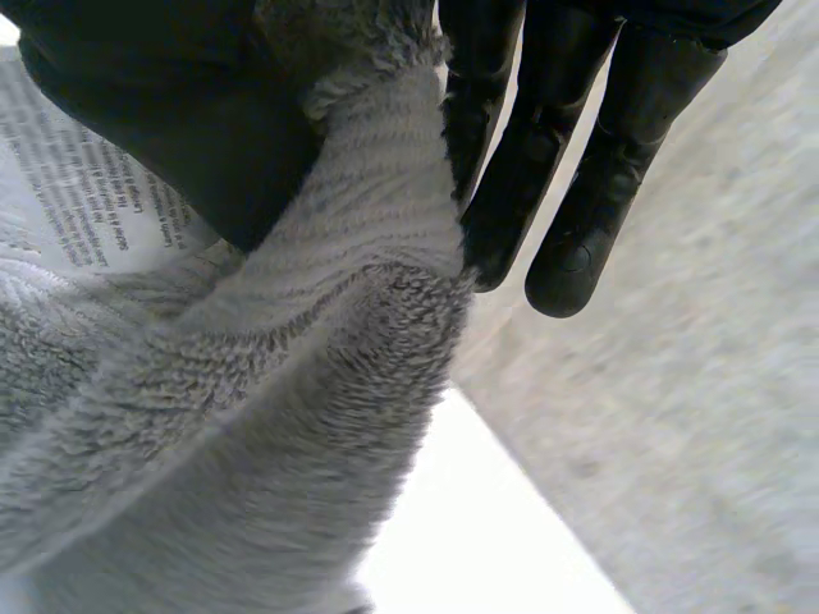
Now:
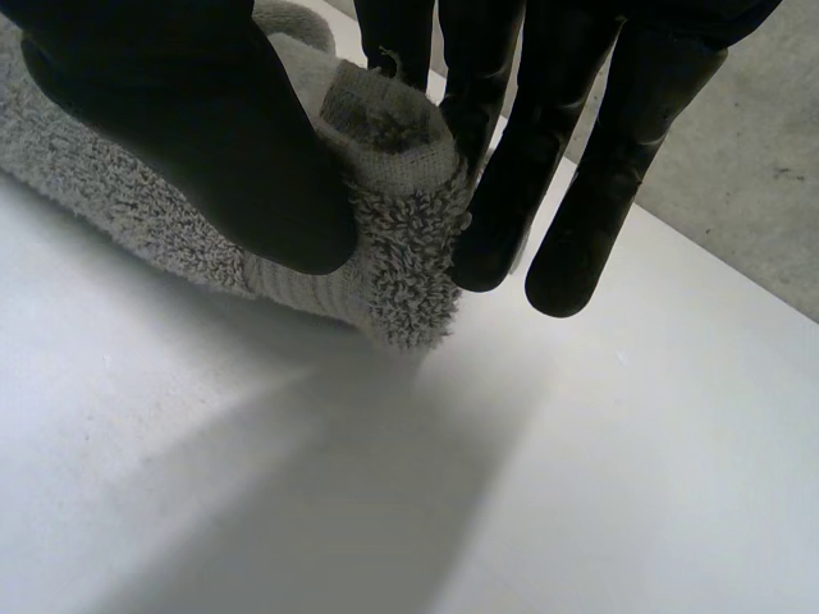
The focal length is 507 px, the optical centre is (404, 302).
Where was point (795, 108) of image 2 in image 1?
[767, 552]
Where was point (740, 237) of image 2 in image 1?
out of view
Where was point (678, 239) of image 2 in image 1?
out of view
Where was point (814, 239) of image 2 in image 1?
out of view
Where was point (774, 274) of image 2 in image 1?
out of view
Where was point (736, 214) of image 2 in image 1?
out of view
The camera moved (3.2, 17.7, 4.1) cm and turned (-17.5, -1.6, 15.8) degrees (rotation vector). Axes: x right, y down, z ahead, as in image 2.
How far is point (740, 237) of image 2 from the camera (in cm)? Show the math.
Match in image 1: out of view, so can't triangulate
Estimated depth ~ 56.5 cm
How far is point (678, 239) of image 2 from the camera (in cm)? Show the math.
Match in image 1: out of view, so can't triangulate
Estimated depth ~ 54.1 cm
